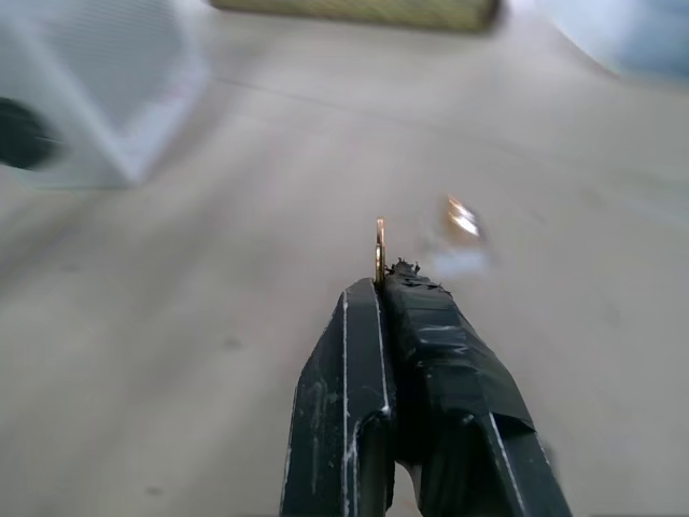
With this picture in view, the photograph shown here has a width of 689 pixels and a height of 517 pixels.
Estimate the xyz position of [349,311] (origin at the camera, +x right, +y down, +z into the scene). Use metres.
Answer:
(0.002, 0.009, 0.075)

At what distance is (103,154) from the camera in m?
0.305

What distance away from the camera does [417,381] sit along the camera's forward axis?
62 millimetres

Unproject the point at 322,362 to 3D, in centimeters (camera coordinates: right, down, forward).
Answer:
(-0.3, 1.6, 6.7)

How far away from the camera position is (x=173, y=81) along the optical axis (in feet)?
1.218

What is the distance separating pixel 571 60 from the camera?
12.88 inches

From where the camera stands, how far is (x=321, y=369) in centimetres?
6.6

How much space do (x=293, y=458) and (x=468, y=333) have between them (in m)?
0.033

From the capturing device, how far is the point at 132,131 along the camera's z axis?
0.326 meters

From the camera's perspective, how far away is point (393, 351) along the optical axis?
0.230ft

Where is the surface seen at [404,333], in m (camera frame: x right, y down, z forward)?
(0.011, 0.012, 0.069)

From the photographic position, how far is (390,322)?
0.077 meters

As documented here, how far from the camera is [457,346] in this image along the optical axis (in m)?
0.065
